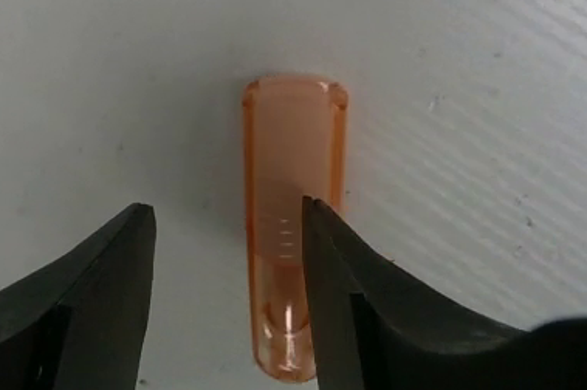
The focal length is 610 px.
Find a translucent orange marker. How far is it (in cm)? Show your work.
Position in the image: (293, 112)
Edges: (295, 76), (295, 381)
Span in the image = 381 - 76 = 305 px
Physical span ≈ 8.4 cm
Depth = focal length × physical span / span in the image = 610 × 8.4 / 305 = 16.8 cm
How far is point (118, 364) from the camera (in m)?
0.104
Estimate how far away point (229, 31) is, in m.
0.167
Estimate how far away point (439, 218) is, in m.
0.161
